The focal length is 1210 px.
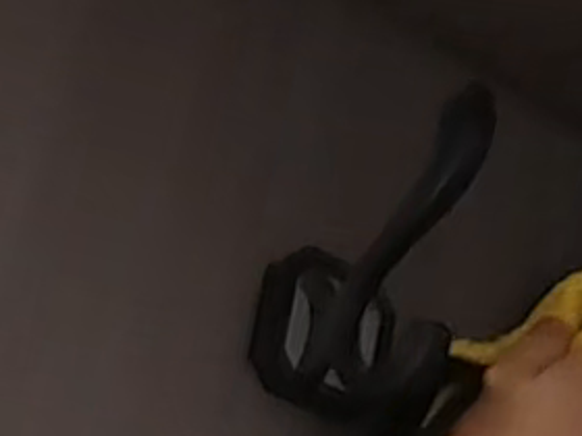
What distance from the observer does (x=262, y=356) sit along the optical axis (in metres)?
0.418

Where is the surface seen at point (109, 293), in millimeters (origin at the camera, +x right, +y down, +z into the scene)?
(-57, 24, 388)

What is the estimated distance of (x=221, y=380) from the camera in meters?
0.406

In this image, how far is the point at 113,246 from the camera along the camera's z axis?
394 millimetres

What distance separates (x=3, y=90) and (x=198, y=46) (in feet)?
0.240

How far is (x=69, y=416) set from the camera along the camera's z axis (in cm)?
36.8

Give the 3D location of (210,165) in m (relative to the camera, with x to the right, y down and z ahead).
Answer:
(-0.027, -0.018, 0.427)

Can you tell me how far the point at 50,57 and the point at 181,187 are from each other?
6.1 cm

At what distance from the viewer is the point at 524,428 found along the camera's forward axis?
411mm

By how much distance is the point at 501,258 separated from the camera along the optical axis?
511 mm

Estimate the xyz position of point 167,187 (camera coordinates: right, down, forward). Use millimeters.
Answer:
(-41, -10, 413)

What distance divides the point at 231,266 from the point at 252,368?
0.036m

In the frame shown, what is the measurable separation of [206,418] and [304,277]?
64 millimetres

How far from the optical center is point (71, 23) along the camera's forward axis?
400mm

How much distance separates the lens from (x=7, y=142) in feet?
1.251

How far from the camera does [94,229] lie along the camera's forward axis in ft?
1.283
